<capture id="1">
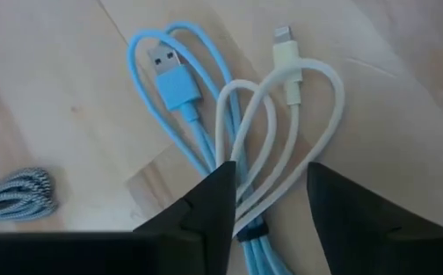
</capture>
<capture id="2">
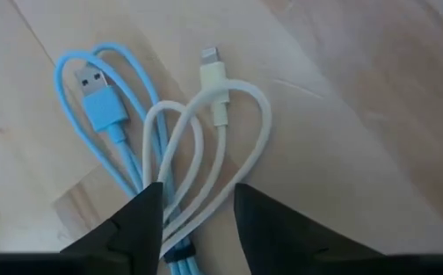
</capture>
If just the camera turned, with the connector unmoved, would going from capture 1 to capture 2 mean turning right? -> Yes.
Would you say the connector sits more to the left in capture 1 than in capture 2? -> No.
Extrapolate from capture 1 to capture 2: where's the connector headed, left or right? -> Left.
